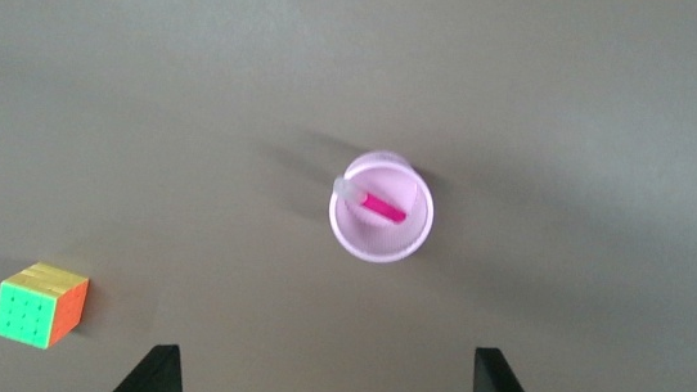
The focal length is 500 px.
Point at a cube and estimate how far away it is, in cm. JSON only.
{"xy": [41, 300], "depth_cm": 49.9}
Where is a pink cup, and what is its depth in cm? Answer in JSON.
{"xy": [376, 240], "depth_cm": 48.3}
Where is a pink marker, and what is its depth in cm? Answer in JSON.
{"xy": [347, 189], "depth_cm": 41.6}
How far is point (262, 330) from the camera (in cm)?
56.1
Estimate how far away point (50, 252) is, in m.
0.55
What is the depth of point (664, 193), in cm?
51.4
